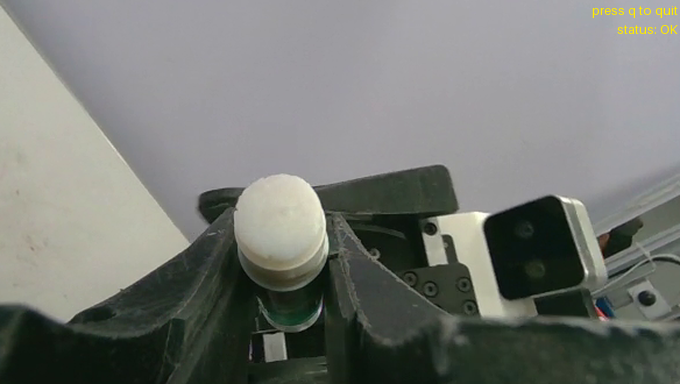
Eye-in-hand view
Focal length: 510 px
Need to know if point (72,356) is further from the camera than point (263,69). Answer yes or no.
No
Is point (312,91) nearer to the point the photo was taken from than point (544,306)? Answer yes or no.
No
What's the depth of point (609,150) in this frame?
86.3 centimeters
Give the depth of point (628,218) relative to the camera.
88.9 centimeters
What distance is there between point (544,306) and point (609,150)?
73.7 centimeters
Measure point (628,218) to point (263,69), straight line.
66.3 centimeters
